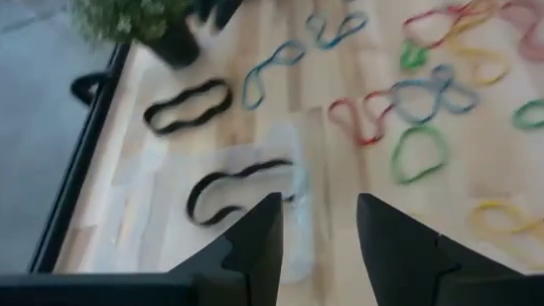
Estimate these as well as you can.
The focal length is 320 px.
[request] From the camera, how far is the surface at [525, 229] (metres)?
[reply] ~0.255 m
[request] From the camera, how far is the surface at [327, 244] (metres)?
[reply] ~0.311 m
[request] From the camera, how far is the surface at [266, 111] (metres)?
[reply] ~0.424 m
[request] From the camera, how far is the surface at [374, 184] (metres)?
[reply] ~0.323 m
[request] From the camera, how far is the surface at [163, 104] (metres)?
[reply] ~0.498 m
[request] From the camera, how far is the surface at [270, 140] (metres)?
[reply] ~0.399 m
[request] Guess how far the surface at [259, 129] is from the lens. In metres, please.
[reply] ~0.414 m
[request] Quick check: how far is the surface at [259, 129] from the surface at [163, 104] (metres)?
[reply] ~0.176 m
